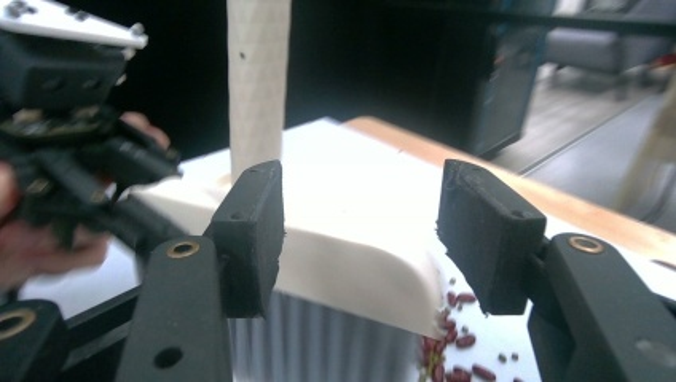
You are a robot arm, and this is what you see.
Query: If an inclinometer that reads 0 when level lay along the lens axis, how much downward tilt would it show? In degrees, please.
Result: 31
